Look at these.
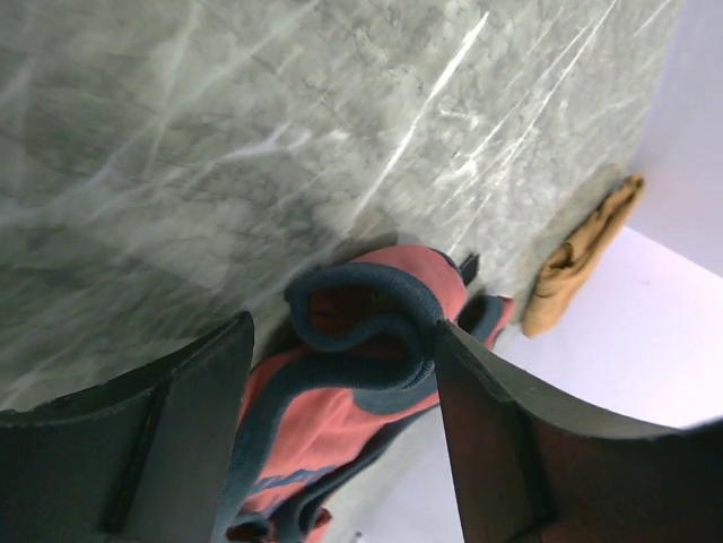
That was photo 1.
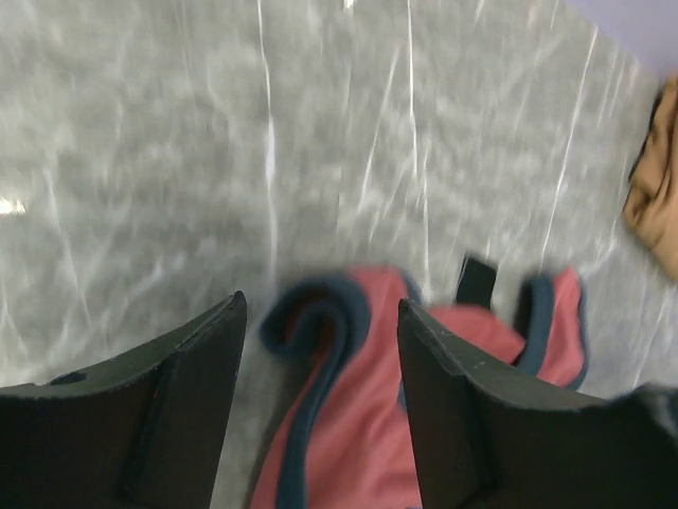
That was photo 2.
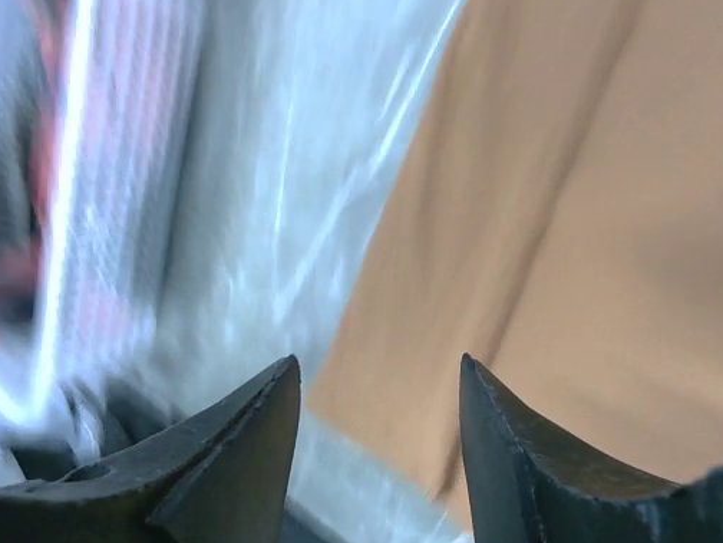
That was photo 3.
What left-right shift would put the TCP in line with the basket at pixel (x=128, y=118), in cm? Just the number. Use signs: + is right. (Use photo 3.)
-16.3
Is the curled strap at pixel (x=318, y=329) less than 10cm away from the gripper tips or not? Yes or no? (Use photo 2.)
Yes
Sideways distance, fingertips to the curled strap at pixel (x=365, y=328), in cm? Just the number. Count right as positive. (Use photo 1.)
+0.8
